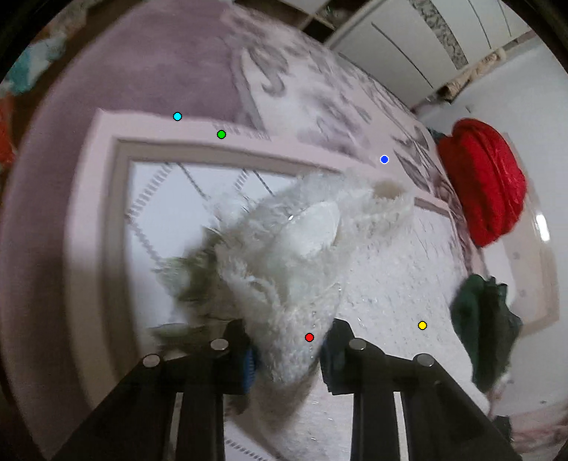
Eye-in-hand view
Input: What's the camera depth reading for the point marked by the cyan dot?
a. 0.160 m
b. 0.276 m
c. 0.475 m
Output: a
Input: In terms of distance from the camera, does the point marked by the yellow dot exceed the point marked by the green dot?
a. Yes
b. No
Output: a
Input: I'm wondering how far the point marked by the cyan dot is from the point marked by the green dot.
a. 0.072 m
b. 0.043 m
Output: b
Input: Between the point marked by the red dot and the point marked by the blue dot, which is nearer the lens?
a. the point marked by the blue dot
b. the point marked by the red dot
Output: b
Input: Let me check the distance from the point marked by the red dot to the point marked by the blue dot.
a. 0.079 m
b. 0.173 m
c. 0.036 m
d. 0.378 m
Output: d
